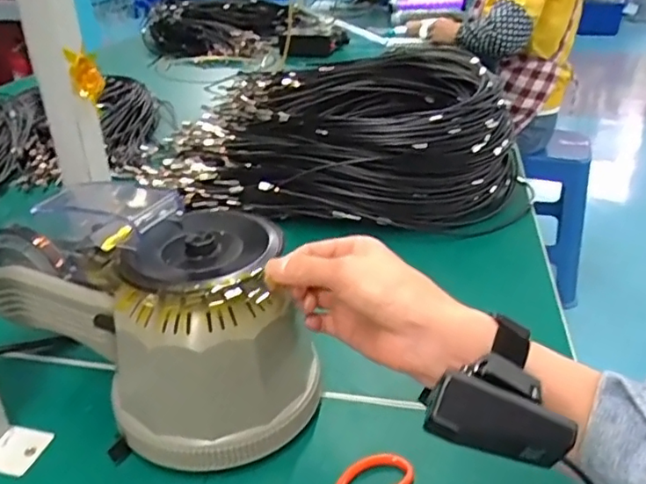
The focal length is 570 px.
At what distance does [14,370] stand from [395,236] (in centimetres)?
44.4

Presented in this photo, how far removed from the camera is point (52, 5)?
1.470ft

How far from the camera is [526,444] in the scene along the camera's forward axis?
28.4cm

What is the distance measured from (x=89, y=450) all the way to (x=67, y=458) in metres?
0.016

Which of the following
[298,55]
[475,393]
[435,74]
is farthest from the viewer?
[298,55]

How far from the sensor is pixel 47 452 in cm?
42.9

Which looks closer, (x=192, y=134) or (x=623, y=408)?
(x=623, y=408)

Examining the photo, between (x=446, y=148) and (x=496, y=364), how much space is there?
447 mm

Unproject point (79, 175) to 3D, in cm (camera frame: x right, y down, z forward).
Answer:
(-21.8, -6.0, 51.1)

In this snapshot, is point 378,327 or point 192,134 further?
point 192,134

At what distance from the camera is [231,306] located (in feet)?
1.244

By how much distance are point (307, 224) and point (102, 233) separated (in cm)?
34.5

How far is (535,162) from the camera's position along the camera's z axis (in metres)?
1.715

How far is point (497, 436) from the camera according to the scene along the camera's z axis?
285mm

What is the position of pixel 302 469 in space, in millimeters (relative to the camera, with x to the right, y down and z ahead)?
(-15, 167, 421)

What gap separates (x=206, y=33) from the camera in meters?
1.735

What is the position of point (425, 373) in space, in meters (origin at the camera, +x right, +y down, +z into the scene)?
(0.060, 0.077, 0.334)

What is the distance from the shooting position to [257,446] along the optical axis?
408 millimetres

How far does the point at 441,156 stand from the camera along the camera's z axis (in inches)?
27.65

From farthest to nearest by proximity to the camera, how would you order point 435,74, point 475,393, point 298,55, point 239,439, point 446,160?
point 298,55, point 435,74, point 446,160, point 239,439, point 475,393

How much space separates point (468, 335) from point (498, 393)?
0.039 metres

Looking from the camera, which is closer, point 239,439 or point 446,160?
point 239,439

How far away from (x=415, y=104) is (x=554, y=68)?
874mm
